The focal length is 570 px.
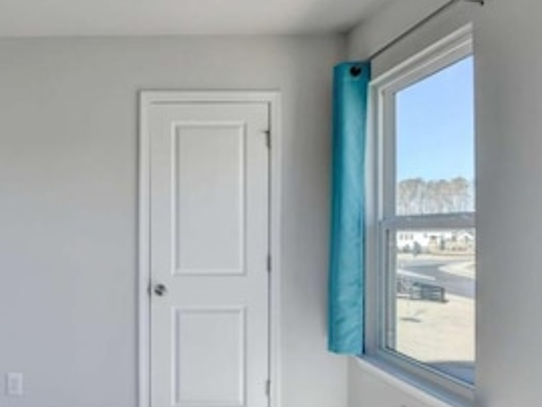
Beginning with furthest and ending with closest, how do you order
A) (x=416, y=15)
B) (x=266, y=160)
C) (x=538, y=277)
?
(x=266, y=160) > (x=416, y=15) > (x=538, y=277)

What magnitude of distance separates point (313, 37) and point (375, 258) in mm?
1300

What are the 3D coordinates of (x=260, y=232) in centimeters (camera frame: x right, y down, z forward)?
(-8, 17, 336)

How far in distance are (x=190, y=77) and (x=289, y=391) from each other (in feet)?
6.17

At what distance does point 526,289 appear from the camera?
2.10 m

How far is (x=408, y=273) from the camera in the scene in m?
3.00

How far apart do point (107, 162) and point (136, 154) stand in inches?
6.6

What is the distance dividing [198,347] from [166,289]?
0.38m

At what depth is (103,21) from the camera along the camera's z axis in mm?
2978

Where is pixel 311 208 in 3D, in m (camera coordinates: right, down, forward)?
(0.20, 0.03, 3.44)

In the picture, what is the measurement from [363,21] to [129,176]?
148 cm

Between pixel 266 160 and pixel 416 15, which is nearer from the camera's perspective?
pixel 416 15

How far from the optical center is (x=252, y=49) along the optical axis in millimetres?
3398

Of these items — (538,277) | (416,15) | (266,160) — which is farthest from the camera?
(266,160)

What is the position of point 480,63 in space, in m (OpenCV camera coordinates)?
(0.71, -0.50, 2.37)

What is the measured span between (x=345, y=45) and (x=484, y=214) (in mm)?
1548

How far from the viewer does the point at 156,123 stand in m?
3.24

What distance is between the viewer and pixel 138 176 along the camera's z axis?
126 inches

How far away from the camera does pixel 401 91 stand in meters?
3.12

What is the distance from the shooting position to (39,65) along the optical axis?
310cm

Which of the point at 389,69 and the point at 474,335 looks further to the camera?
the point at 389,69

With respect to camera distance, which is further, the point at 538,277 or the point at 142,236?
the point at 142,236

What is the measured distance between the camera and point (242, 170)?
3.36 m
